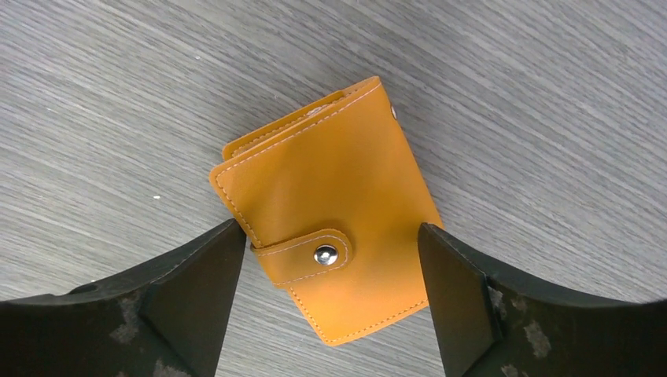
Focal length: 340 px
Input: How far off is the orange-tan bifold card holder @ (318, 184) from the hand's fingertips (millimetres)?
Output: 28
